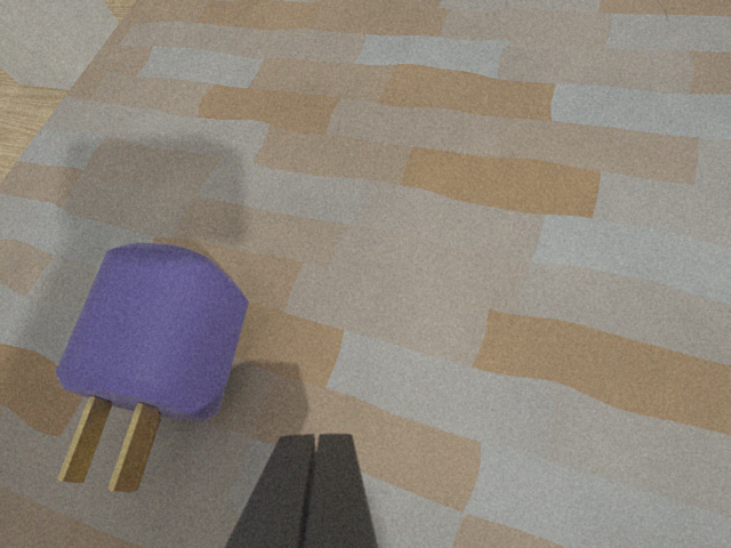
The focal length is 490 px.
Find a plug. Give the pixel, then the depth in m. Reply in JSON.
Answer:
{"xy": [149, 351], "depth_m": 0.104}

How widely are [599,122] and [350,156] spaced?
7.7 cm

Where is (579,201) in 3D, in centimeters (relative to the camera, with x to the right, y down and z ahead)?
(6.0, -2.0, 13.9)

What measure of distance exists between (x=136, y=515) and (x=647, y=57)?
7.84 inches

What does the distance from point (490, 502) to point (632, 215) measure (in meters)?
0.084

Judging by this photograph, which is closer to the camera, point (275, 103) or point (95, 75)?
point (275, 103)

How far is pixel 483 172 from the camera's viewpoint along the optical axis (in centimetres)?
15.0

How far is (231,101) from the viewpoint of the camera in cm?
18.8

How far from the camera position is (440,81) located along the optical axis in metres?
0.170

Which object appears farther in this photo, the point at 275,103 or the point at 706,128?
the point at 275,103

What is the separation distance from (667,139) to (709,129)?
0.46 inches

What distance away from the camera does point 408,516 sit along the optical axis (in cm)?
11.2

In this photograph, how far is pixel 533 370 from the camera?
0.121 m

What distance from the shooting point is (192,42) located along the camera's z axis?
0.209 metres

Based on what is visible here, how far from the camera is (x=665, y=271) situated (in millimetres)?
125

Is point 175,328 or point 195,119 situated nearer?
point 175,328

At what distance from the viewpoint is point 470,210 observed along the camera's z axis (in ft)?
0.475

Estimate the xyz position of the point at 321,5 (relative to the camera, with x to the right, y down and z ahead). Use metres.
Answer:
(-0.018, -0.111, 0.203)
